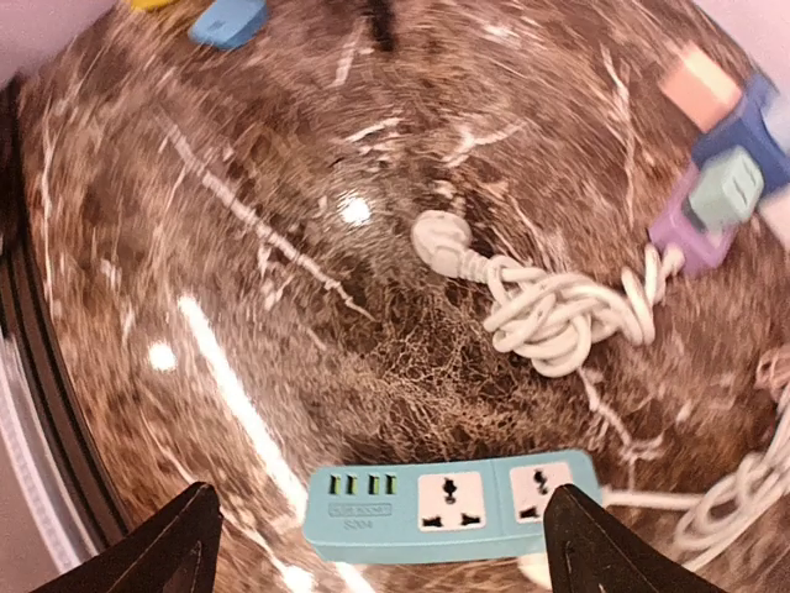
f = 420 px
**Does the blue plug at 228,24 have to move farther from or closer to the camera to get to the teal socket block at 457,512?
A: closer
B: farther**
A: closer

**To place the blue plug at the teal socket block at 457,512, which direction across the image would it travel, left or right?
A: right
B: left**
A: right

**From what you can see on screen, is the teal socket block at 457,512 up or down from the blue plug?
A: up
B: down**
B: down

